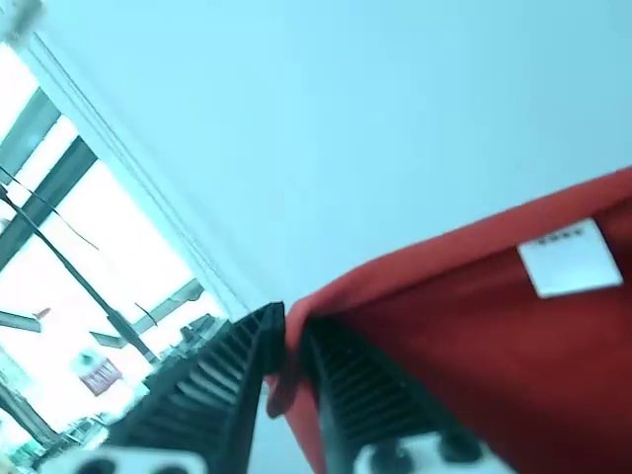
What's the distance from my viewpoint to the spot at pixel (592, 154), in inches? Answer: About 17.3 in
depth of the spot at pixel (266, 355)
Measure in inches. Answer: About 4.5 in
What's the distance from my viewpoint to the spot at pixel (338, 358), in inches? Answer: About 4.1 in
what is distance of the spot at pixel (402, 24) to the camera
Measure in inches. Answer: About 17.7 in
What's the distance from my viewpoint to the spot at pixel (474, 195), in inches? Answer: About 18.8 in
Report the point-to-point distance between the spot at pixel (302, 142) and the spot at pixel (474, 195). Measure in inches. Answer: About 7.8 in
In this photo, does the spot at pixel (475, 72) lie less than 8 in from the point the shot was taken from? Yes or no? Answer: No
